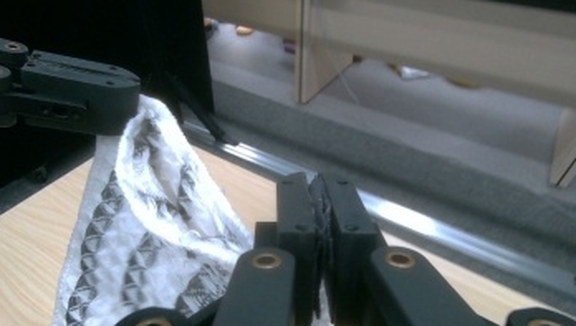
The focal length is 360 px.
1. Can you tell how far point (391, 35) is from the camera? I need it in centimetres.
142.0 centimetres
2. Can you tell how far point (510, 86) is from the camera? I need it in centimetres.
129.5 centimetres
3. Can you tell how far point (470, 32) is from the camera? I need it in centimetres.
126.3 centimetres
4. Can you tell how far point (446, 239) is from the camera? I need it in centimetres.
119.8 centimetres
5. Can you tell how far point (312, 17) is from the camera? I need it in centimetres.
156.0 centimetres
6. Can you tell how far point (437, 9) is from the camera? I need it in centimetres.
127.4 centimetres
